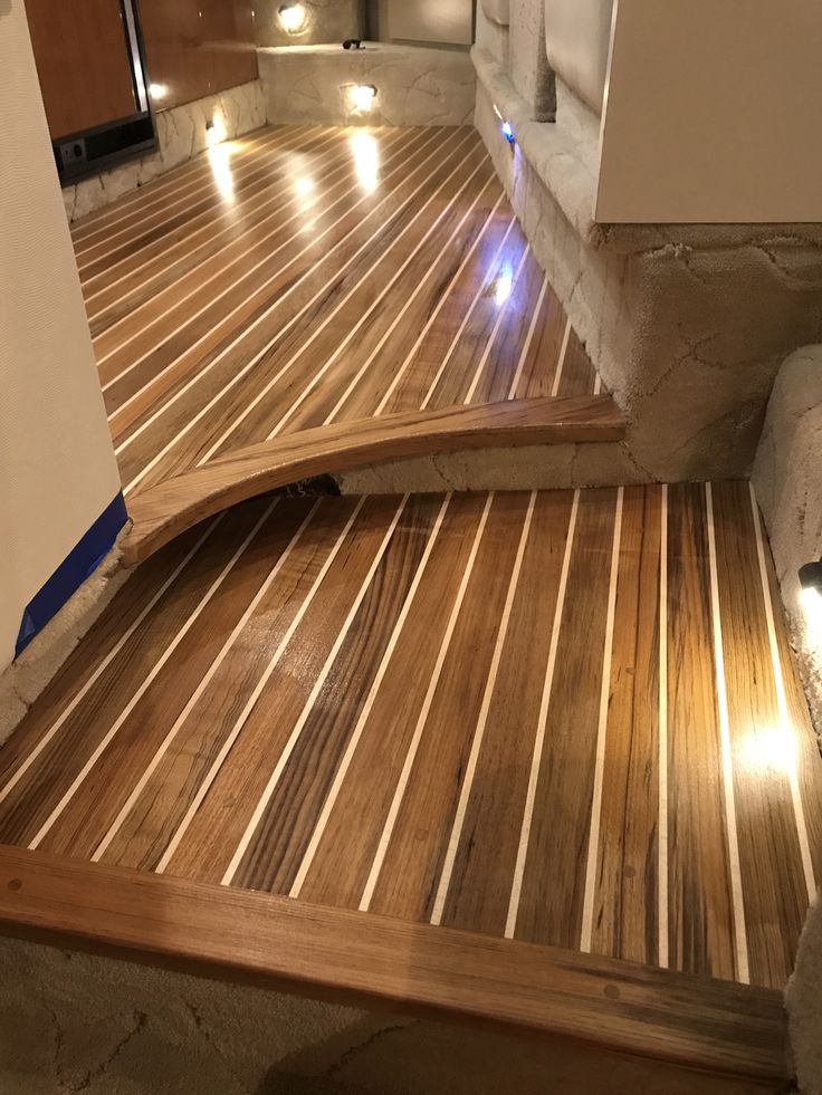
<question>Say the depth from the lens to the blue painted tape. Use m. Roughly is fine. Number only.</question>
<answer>1.3</answer>
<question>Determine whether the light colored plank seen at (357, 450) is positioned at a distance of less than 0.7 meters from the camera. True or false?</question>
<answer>False</answer>
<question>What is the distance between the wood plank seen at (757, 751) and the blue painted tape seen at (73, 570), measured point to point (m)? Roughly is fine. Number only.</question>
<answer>0.8</answer>
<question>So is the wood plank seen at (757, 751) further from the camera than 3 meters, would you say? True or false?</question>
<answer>False</answer>
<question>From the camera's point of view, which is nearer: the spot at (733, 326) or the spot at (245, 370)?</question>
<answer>spot at (733, 326)</answer>
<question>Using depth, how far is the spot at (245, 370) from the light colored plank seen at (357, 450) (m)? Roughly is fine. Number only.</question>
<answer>0.3</answer>
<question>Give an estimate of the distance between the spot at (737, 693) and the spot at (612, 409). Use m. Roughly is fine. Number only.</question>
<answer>0.5</answer>
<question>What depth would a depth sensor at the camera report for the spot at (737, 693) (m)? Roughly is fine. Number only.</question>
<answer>1.3</answer>
